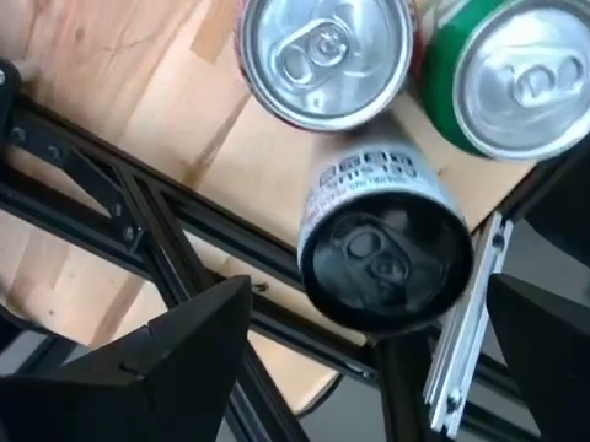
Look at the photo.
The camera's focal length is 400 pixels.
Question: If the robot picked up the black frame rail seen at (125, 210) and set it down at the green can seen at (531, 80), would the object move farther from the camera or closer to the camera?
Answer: Closer

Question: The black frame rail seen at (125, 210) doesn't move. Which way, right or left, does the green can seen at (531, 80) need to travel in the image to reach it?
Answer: Left

